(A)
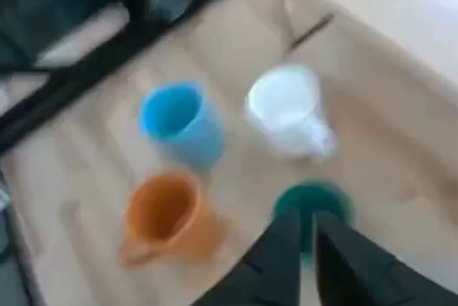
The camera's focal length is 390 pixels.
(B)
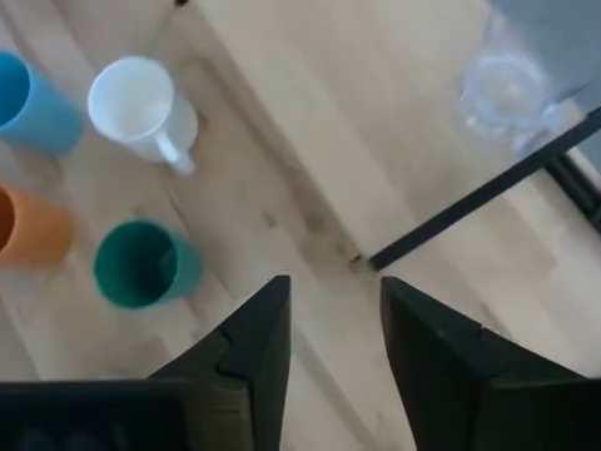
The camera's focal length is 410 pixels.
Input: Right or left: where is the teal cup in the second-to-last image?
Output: right
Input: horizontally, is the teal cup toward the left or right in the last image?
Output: left
